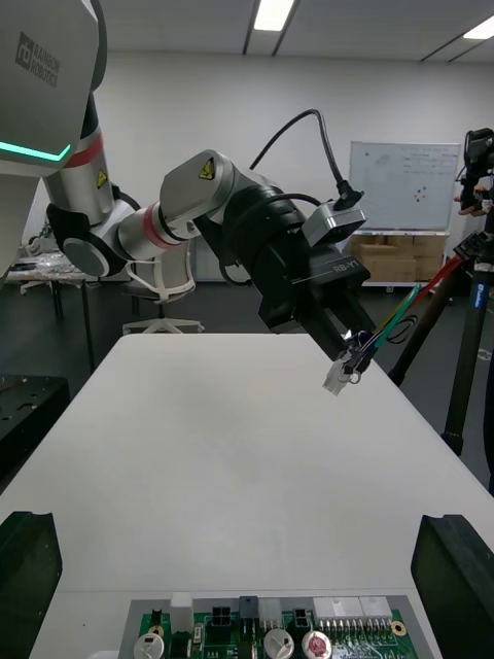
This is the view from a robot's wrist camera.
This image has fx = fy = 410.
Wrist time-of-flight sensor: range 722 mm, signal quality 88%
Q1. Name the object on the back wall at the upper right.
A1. It is a whiteboard with some writing on it.

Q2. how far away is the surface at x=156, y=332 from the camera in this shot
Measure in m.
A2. Around 3.39 meters.

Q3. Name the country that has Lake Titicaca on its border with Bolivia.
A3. Peru

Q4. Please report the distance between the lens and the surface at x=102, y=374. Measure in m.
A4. The camera is 0.98 meters from the surface at x=102, y=374.

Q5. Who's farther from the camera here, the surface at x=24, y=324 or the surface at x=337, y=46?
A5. It would be the surface at x=337, y=46.

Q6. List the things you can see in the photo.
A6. There is a robot arm holding a connector with coloured wires, a white table, a green circuit board, a whiteboard, cardboard boxes, an office chair and a tripod.

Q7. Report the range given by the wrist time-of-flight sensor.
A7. 722 mm

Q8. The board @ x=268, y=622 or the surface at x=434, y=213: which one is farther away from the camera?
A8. The surface at x=434, y=213 is farther.

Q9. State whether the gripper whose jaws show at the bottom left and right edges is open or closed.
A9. The gripper is open, with its jaws wide apart.

